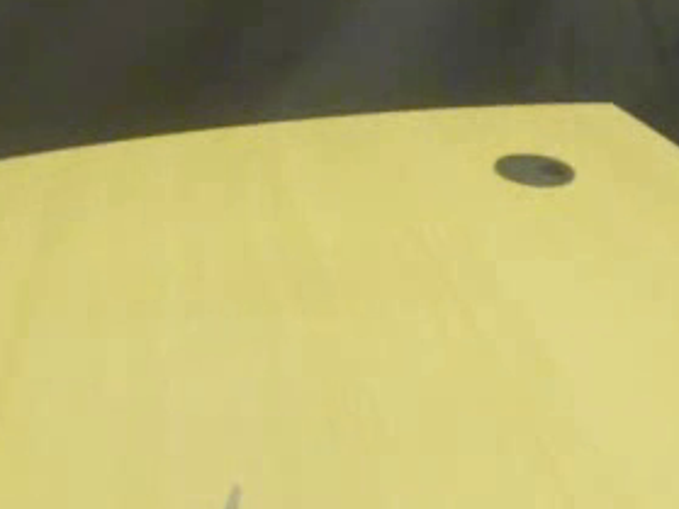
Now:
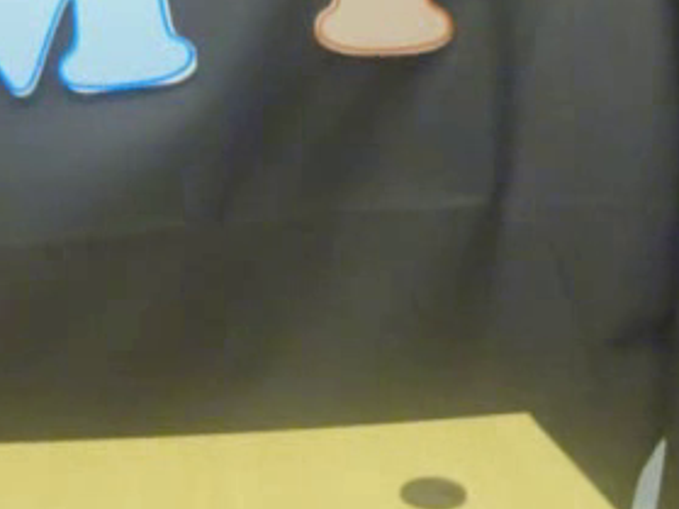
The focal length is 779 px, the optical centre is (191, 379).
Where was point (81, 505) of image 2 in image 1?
[110, 213]
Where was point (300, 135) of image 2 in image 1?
out of view
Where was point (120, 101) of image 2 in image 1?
out of view
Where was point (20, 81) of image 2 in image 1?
out of view
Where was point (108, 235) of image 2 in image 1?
out of view
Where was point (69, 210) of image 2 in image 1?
out of view
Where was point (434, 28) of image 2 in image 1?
out of view
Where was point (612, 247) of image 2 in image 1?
out of view
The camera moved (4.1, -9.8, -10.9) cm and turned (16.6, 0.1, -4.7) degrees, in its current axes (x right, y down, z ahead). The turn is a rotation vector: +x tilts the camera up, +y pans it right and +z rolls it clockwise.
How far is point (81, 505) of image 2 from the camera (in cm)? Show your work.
Match in image 1: (110, 213)
Lens distortion: too large to triangulate
Depth ≈ 64.0 cm
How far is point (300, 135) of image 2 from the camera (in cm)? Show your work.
Match in image 1: out of view, so can't triangulate
Depth ≈ 77.5 cm
